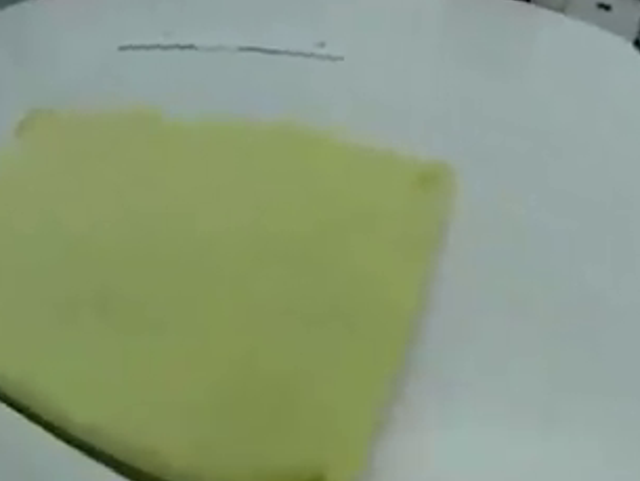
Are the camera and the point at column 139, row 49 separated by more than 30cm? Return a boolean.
True

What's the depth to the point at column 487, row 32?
54.4cm

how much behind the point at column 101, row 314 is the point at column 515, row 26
41.7cm

